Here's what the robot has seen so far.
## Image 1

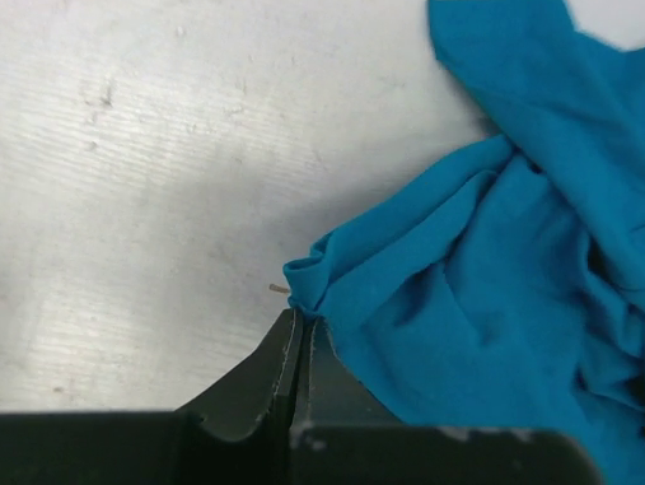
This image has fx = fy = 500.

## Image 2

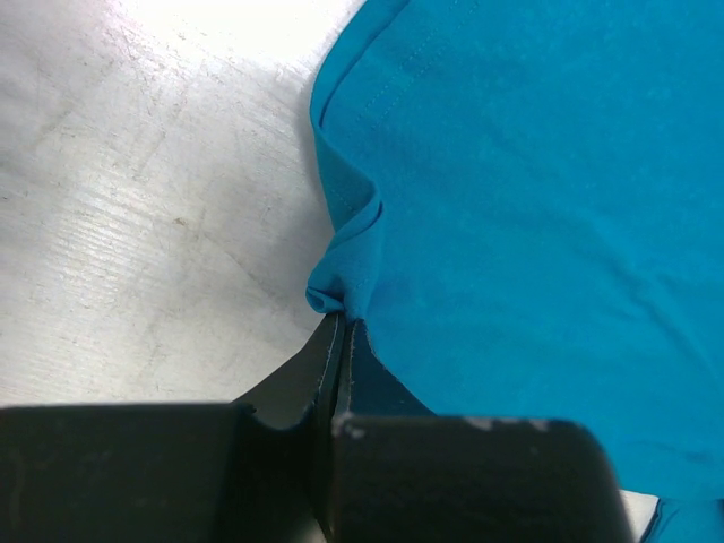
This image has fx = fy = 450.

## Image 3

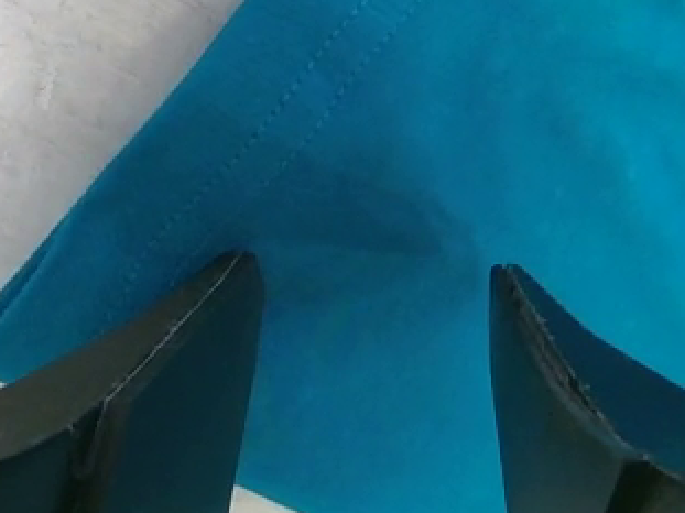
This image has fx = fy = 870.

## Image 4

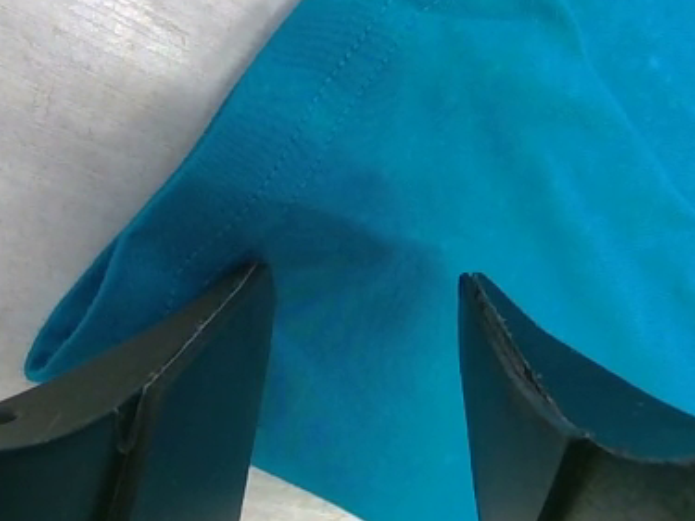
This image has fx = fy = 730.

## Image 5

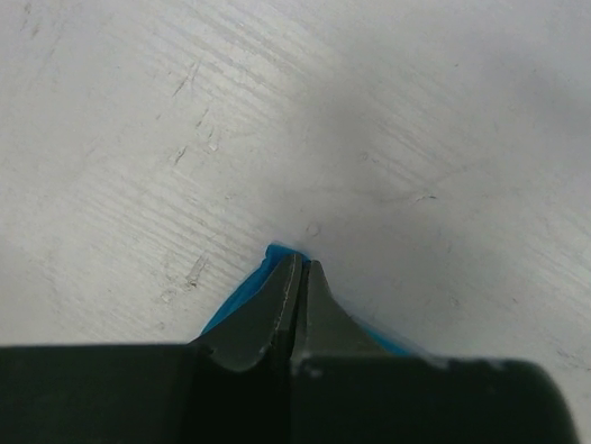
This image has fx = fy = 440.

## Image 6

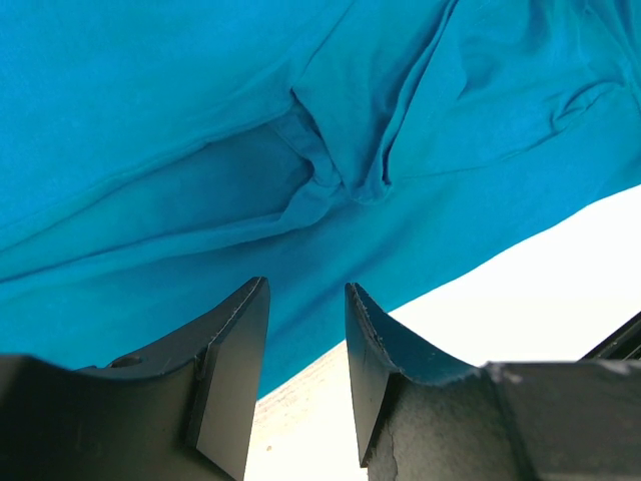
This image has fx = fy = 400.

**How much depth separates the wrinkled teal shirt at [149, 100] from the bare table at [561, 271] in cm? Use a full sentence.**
The depth of the bare table at [561, 271] exceeds that of the wrinkled teal shirt at [149, 100] by 11.4 cm.

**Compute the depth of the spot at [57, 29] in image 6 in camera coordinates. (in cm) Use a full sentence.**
Relative to the camera, the spot at [57, 29] in image 6 sits at a depth of 13.7 cm.

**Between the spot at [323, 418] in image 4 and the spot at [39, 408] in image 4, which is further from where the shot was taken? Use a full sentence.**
Comparing how far the spot at [39, 408] in image 4 and the spot at [323, 418] in image 4 are from the camera, the farther is the spot at [323, 418] in image 4.

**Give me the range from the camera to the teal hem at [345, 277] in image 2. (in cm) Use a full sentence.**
Seen from the camera, the teal hem at [345, 277] in image 2 lies at a depth of 17.0 cm.

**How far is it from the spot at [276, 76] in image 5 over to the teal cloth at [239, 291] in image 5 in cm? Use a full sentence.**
From the spot at [276, 76] in image 5 to the teal cloth at [239, 291] in image 5 it is 7.5 cm.

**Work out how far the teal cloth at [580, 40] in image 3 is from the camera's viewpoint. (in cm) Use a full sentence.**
The depth of the teal cloth at [580, 40] in image 3 is 15.3 cm.

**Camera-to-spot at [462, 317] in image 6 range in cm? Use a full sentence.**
The camera depth at the spot at [462, 317] in image 6 is 24.4 cm.

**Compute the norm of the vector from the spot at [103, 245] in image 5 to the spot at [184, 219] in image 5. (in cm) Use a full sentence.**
A string stretched from the spot at [103, 245] in image 5 to the spot at [184, 219] in image 5 would measure 3.1 cm.

